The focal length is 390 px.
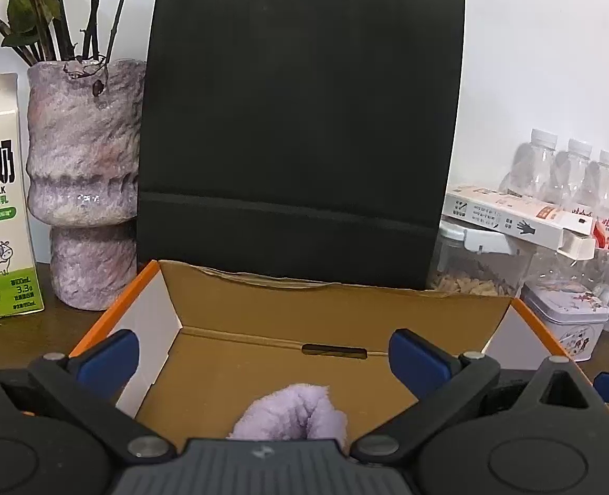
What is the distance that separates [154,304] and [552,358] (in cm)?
27.5

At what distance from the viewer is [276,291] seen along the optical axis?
0.32 meters

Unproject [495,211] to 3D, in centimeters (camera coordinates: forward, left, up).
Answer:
(31.4, -16.9, 3.0)

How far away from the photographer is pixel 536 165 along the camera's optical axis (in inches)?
15.10

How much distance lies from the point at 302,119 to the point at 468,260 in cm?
19.2

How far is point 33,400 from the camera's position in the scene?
74 millimetres

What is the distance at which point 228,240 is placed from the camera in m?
0.32

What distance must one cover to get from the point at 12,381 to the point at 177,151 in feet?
0.82

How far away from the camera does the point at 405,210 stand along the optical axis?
30.7cm

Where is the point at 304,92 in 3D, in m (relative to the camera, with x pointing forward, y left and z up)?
(0.281, -0.001, 0.117)

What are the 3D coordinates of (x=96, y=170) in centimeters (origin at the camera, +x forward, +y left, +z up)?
(28.7, 17.0, 6.4)

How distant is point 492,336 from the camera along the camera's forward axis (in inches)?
13.30

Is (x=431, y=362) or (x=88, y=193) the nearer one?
(x=431, y=362)

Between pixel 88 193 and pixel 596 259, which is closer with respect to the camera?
pixel 88 193

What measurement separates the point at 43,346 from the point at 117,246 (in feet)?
0.39

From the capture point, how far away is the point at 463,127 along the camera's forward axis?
396 mm

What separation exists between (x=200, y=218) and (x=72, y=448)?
0.27 m

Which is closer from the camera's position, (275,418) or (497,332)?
(275,418)

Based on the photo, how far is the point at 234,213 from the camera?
31.0 centimetres

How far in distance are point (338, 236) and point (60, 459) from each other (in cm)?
28.0

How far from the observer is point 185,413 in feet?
0.82

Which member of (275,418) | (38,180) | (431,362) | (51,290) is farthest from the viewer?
(51,290)

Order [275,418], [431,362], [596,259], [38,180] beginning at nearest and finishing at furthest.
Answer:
[431,362] < [275,418] < [38,180] < [596,259]
